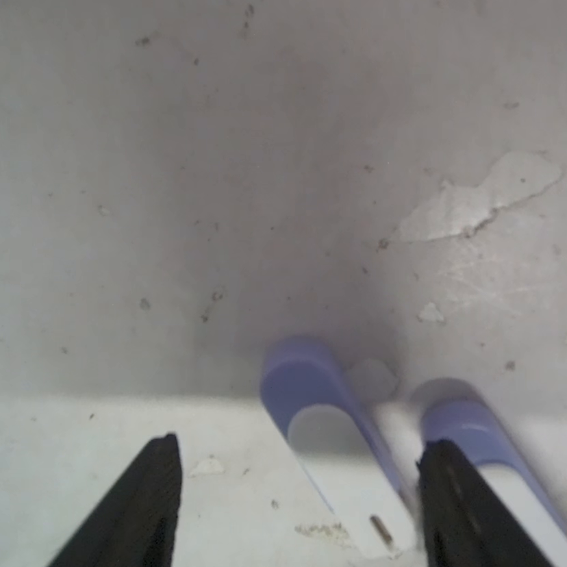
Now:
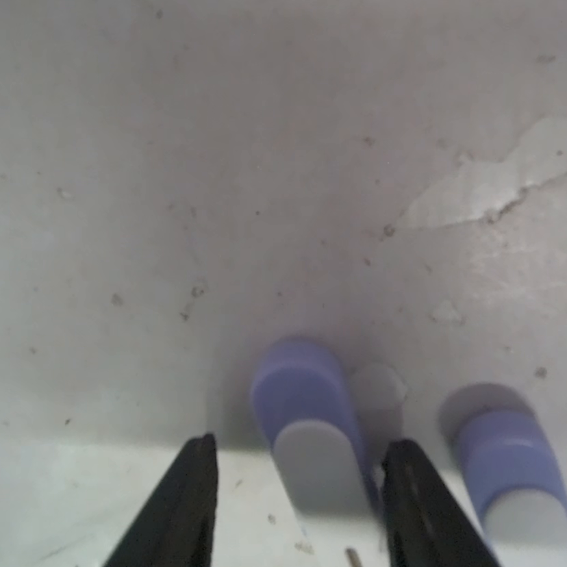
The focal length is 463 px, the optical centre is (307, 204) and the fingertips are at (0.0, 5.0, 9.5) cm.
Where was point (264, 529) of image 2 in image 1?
[267, 514]
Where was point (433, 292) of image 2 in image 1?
[420, 296]
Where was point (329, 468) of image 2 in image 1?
[340, 451]
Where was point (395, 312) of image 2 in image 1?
[387, 313]
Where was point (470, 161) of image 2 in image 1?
[450, 186]
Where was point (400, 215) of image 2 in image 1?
[393, 230]
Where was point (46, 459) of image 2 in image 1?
[69, 452]
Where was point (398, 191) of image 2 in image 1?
[391, 210]
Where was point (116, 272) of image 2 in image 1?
[144, 280]
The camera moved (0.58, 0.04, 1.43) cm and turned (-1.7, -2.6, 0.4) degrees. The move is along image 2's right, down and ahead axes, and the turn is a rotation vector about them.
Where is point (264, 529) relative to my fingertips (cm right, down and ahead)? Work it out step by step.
Same point in image 1: (267, 514)
Lens distortion: small
Corrected for the turn = (267, 514) rotated by (1.7, 2.6, -0.4) degrees = (291, 494)
Parallax in y = 494 − 529 = -35 px
Pixels from centre = 494 − 204 = 290 px
Depth = (focal length × move down − pixels from centre × move ahead) ÷ parallax = (463 × 0.04 − 290 × 1.43) ÷ (-35) = (18.52 − 414.7) ÷ (-35) = -396.18 ÷ (-35) = 11.3 cm
Right of the camera ≈ -1.0 cm
Down from the camera ≈ 7.5 cm
From the fingertips = (right, down, depth) − fingertips = (-1.0, 7.5, 11.3) − (0.0, 5.0, 9.5) = (-1.0, 2.5, 1.8) cm
Between the fingers? no
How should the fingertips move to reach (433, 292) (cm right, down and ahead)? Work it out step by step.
Same point in image 1: (420, 296)
Lens distortion: small, but non-square pixels can throw off triangulation
Depth ≈ 8.5 cm
Right of the camera = (x − centre x) × depth ÷ focal length = (433 − 307) × 8.5 ÷ 463 = 2.3 cm
Down from the camera = (y − centre y) × depth ÷ focal length = (292 − 204) × 8.5 ÷ 463 = 1.6 cm
From the fingertips = (right, down, depth) − fingertips = (2.3, 1.6, 8.5) − (0.0, 5.0, 9.5) = (2.3, -3.4, -1.0) cm
Between the fingers? no
